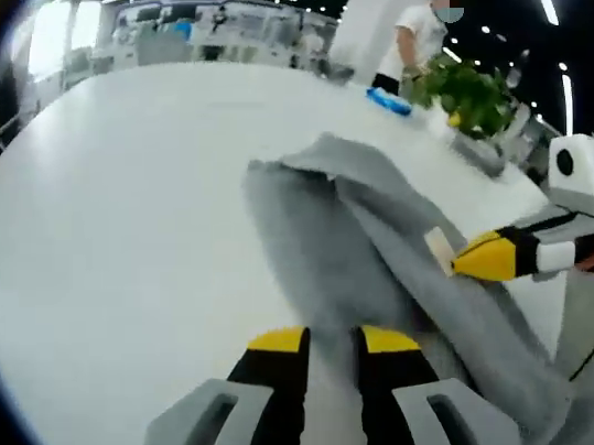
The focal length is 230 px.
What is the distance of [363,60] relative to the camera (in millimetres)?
2100

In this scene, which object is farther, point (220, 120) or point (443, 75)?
point (443, 75)

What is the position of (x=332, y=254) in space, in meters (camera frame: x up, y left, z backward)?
(-0.021, -0.023, -0.152)

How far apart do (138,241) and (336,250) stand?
14.7 centimetres

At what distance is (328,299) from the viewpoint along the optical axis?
0.432ft

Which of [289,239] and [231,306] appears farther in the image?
[289,239]

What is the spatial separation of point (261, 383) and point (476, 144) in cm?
72.3

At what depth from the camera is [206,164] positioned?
231 millimetres

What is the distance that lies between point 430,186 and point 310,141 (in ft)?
0.630

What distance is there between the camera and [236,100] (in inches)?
16.24

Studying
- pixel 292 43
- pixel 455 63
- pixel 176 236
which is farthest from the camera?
pixel 292 43

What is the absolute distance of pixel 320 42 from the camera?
2318 millimetres

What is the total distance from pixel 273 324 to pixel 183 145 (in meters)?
0.233

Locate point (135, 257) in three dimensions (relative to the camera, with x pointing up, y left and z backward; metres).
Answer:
(-0.023, 0.117, -0.136)

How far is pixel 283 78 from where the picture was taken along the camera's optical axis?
2.272ft

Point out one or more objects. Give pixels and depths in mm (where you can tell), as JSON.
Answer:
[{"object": "green potted plant", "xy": [465, 91], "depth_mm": 445}, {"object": "white table", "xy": [109, 193]}]

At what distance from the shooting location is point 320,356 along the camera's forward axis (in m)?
0.114

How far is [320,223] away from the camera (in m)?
0.169
